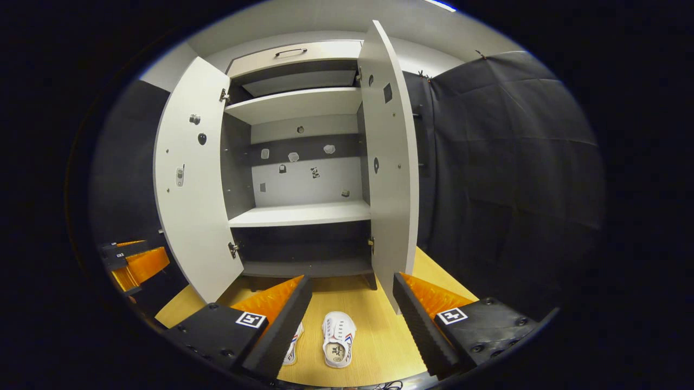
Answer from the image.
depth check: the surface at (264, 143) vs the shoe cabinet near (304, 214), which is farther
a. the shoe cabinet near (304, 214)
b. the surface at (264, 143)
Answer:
b
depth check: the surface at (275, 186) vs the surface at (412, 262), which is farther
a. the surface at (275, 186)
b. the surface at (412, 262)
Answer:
a
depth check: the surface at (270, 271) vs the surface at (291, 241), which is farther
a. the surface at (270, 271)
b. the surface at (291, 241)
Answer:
b
